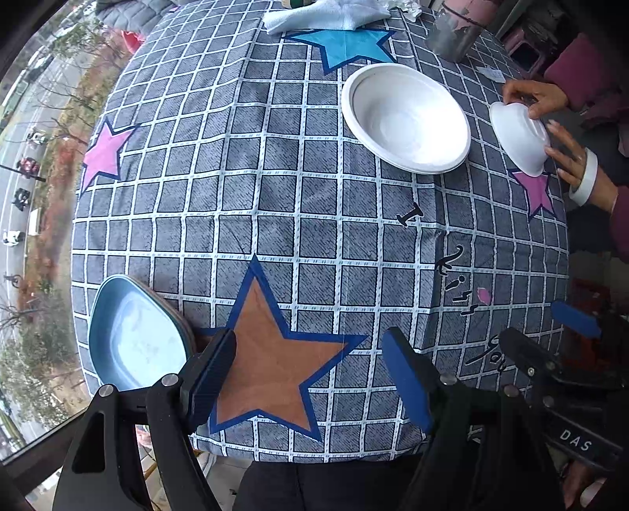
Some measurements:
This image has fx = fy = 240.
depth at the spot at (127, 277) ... 177 mm.
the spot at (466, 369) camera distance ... 211 mm.
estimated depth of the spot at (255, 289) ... 208 mm.
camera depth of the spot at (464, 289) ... 210 mm.
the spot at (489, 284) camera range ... 211 mm.
